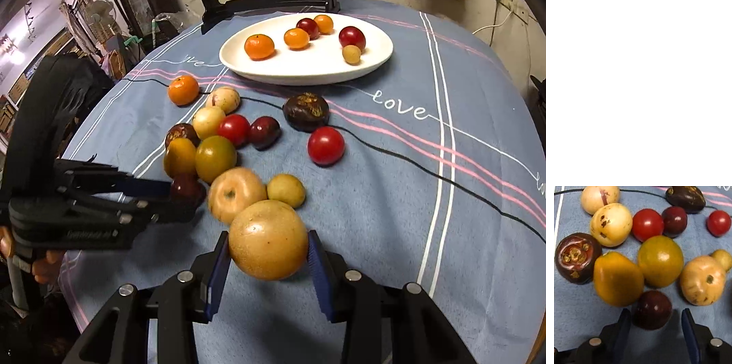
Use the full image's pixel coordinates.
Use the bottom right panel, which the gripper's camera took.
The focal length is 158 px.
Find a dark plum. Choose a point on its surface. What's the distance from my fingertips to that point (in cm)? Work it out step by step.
Where the fingertips would meet: at (655, 312), depth ~ 13.1 cm
Dark plum: at (652, 310), depth ~ 11.1 cm
Forward = object depth - fingertip depth = 11.1 - 13.1 = -2.0 cm
Right of the fingertips ~ -0.2 cm
Down from the fingertips ~ -0.7 cm
Straight-line distance = sqrt(forward**2 + right**2 + down**2) = sqrt((-2.0)**2 + (-0.2)**2 + (-0.7)**2) = 2.1 cm
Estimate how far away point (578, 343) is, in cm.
10.6
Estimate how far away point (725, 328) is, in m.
0.145
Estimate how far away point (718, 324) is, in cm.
14.4
